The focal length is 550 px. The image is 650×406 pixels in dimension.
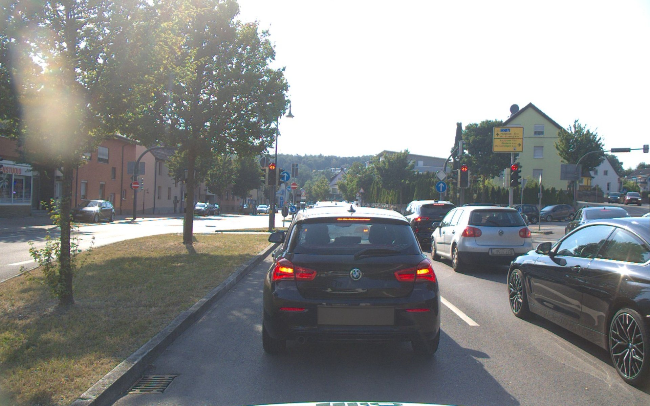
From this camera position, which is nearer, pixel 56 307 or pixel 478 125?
pixel 56 307

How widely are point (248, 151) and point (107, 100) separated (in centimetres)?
1025

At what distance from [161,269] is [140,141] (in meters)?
8.19

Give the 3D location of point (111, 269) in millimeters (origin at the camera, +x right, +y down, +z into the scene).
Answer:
(-4415, 1342, 11044)

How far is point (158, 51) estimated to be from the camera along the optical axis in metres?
6.36

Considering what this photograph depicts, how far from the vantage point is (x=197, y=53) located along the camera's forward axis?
7467mm

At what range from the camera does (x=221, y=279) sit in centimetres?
989

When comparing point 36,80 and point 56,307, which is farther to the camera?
point 56,307

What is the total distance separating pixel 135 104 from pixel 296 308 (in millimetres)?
3366

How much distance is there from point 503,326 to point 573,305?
159 cm

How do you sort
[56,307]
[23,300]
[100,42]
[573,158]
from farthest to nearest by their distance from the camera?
[573,158], [23,300], [56,307], [100,42]

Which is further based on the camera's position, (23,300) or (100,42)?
(23,300)

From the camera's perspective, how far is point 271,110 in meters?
16.6

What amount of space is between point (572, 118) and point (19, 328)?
61950 millimetres

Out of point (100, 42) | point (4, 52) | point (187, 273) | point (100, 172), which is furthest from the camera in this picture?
point (100, 172)

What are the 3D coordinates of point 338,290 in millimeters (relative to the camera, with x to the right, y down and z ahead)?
(67, 772, 4861)

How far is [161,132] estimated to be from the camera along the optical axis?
15.3 metres

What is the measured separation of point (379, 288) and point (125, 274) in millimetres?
6916

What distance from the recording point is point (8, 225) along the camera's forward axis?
2950 cm

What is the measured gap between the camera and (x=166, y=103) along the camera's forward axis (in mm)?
15469

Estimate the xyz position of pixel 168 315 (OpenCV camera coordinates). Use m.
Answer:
(-1.99, 1.34, 6.68)

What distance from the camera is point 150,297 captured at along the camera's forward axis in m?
7.68

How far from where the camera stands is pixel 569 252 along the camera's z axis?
6.55 metres
